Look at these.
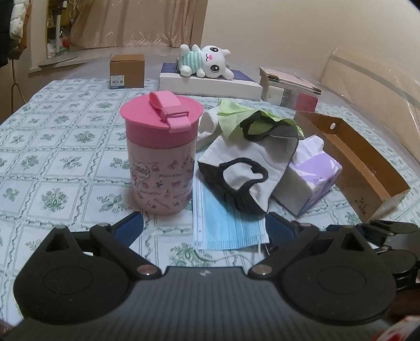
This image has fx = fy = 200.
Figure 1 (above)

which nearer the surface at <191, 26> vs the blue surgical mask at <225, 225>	The blue surgical mask at <225, 225>
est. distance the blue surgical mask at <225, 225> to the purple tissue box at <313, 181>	0.135 meters
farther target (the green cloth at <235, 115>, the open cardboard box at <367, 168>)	The open cardboard box
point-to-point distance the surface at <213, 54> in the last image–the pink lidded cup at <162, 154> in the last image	0.515 meters
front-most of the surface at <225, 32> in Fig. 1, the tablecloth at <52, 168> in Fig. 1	The tablecloth at <52, 168> in Fig. 1
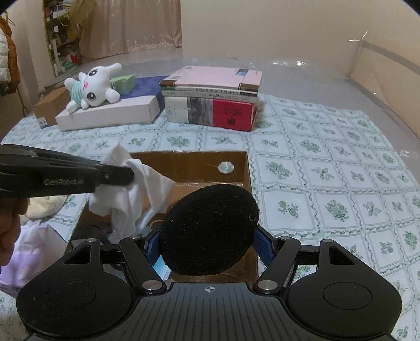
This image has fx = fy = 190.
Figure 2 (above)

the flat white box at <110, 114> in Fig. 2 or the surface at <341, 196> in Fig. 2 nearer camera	The surface at <341, 196> in Fig. 2
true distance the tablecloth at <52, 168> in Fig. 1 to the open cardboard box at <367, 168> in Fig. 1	0.756 meters
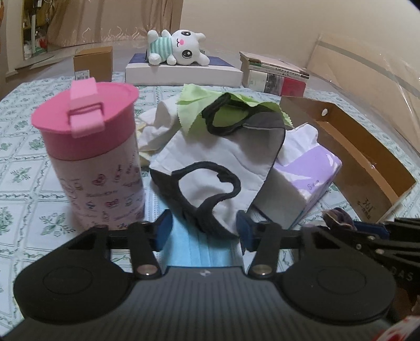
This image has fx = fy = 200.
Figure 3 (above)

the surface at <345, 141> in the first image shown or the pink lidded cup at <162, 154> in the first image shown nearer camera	The pink lidded cup at <162, 154> in the first image shown
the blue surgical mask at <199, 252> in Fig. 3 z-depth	0.174 meters
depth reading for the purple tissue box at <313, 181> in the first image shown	0.243 meters
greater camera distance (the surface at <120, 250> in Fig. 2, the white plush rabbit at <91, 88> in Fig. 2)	The white plush rabbit at <91, 88> in Fig. 2
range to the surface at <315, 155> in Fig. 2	0.381 meters
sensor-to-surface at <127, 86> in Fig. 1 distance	0.597 meters
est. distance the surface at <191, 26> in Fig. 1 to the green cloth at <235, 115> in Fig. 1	1.928 meters
